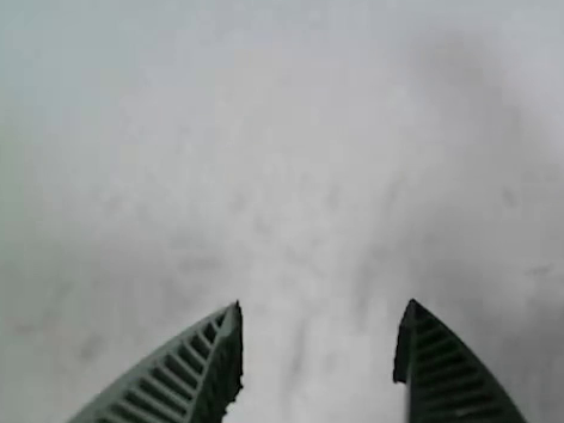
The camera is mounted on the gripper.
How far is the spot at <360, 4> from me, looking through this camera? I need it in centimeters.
23.3 cm

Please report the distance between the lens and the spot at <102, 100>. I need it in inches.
8.3 in

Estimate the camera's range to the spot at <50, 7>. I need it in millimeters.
221 mm

